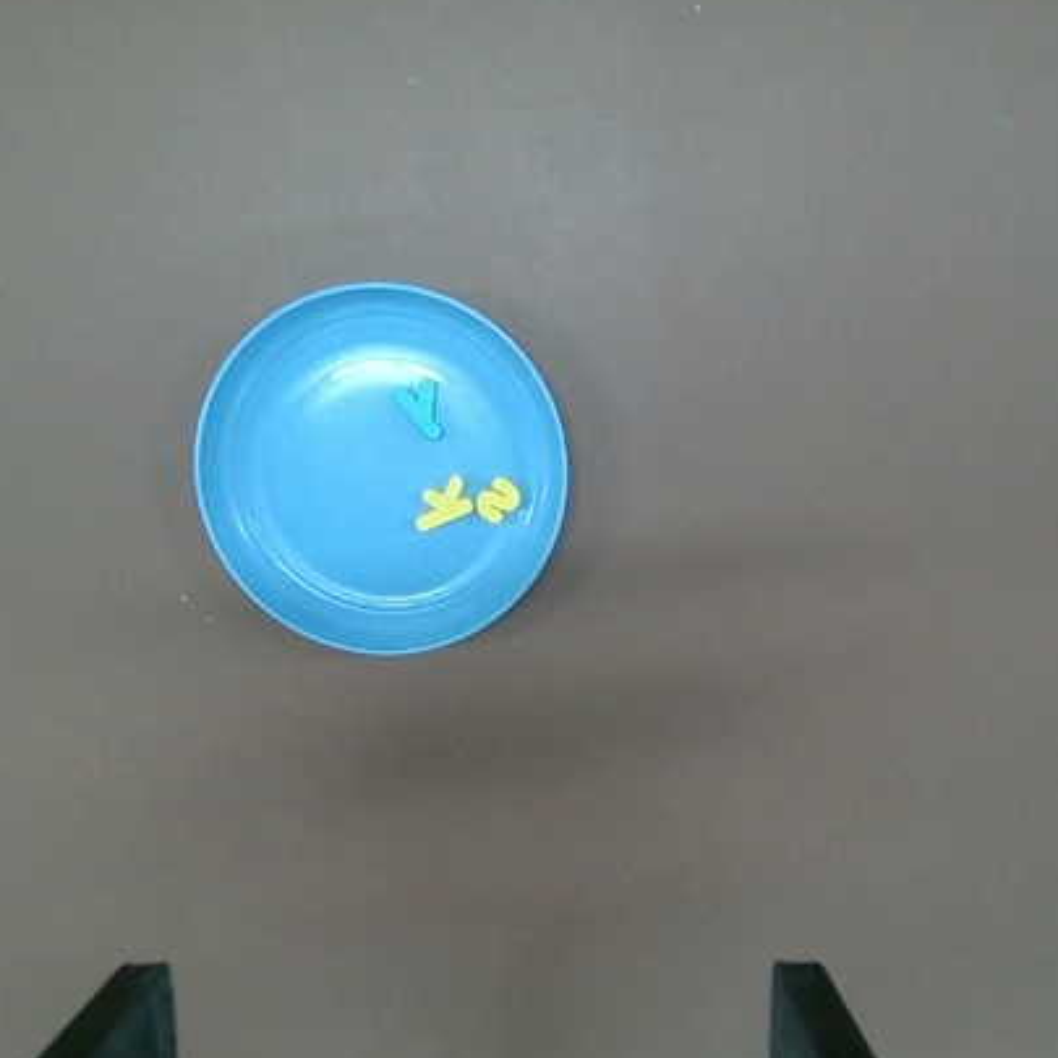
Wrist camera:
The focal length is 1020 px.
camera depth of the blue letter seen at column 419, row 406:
21.5 inches
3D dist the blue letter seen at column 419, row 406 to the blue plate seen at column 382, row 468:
1.6 inches
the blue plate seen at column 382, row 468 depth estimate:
21.8 inches
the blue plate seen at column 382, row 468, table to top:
0.7 inches
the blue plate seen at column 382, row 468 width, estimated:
7.7 inches
